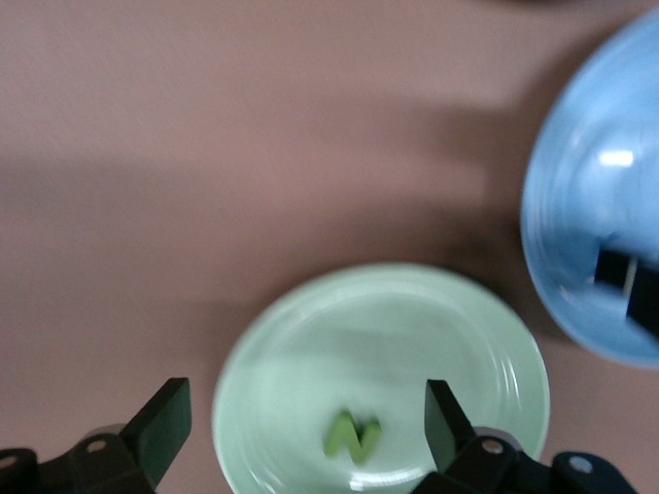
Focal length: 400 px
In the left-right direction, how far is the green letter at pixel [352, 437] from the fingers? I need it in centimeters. Right 2.3 cm
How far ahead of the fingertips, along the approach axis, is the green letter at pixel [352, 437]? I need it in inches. Approximately 3.1 in
